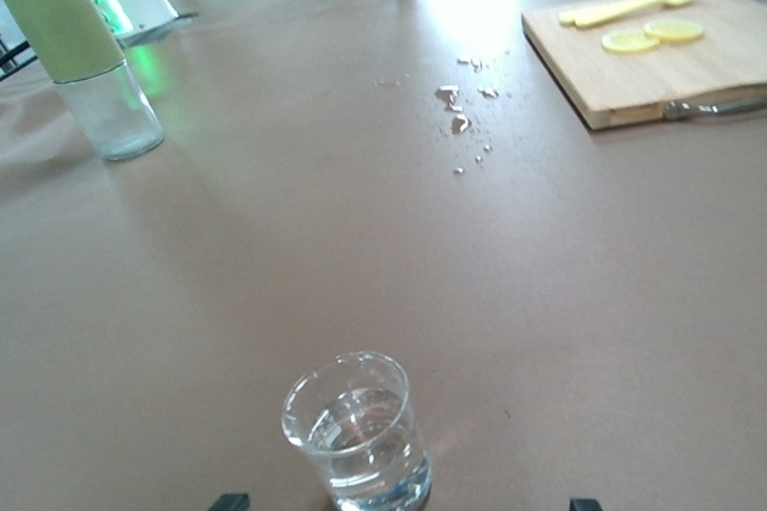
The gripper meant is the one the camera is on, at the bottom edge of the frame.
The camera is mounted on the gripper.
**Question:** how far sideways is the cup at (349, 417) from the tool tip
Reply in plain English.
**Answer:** Probably 1.2 inches to the left.

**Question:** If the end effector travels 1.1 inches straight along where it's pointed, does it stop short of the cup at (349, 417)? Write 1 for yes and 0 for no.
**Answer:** 1

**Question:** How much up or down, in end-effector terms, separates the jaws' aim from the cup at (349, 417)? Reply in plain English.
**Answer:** About 0.3 inches up.

